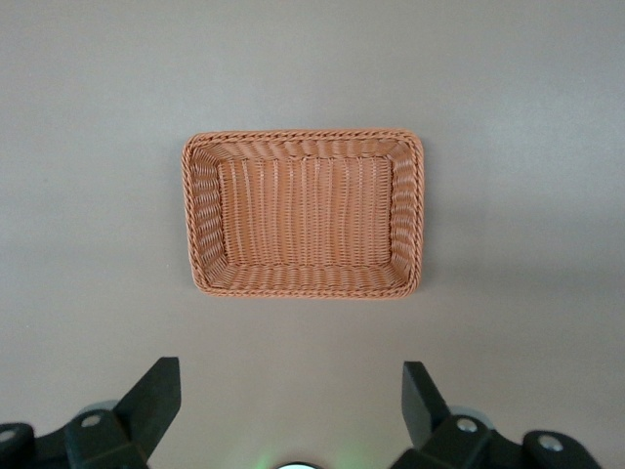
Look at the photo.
Input: Taking 1000 mm as the threshold, is the surface at (x=424, y=43) beyond it from the camera?
Output: No.
Input: What's the range from the camera to the surface at (x=81, y=250)? (in millimeters) A rough figure will do.
Output: ~645 mm.
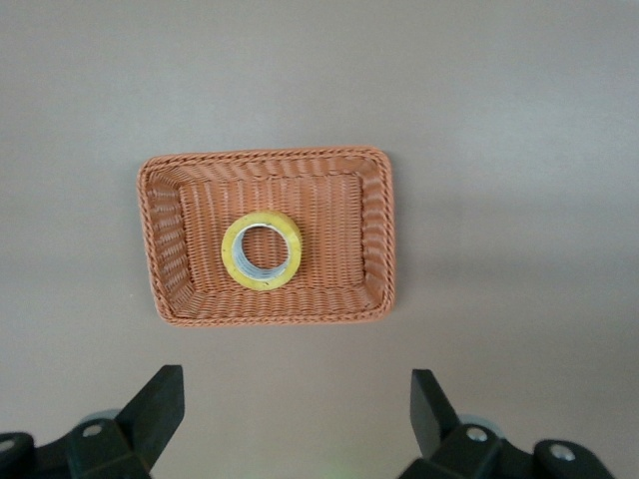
Input: Taking 66 mm as the threshold, is the surface at (x=484, y=453) beyond it from the camera?
Output: Yes.
Input: What's the range from the camera to the surface at (x=585, y=92)? (in millimeters) A rough figure will do.
Output: ~548 mm.
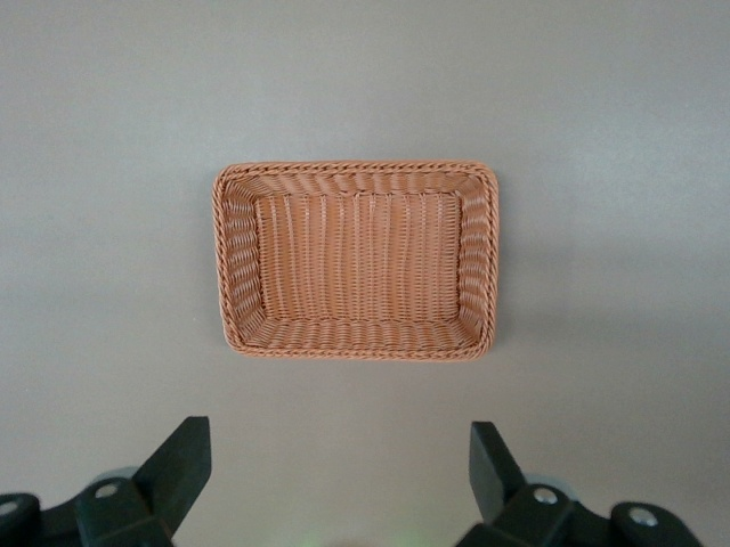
Input: Taking 300 mm as the threshold, is the surface at (x=373, y=147) beyond it from the camera?
Output: Yes.
Input: What's the range from the camera to the surface at (x=419, y=318)? (in millimeters) A rough figure will do.
Output: ~608 mm.
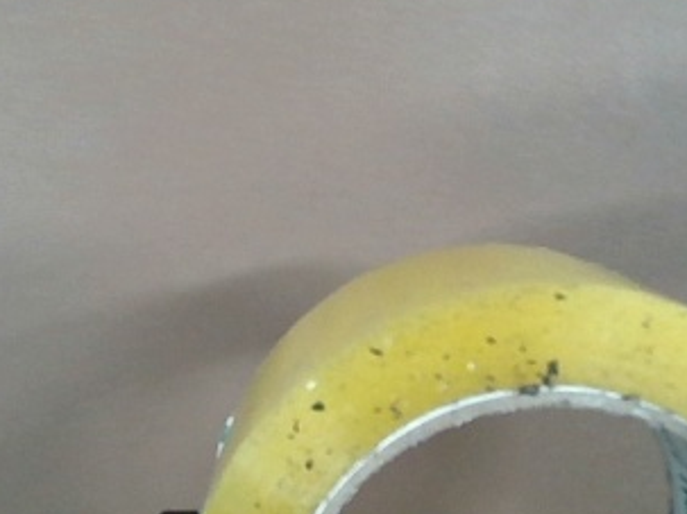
Input: Taking 110 mm as the threshold, is the surface at (x=497, y=229) beyond it from the camera?
Output: Yes.
Input: What's the range from the camera to the surface at (x=128, y=220)? (in millimeters) A rough figure will do.
Output: ~258 mm.
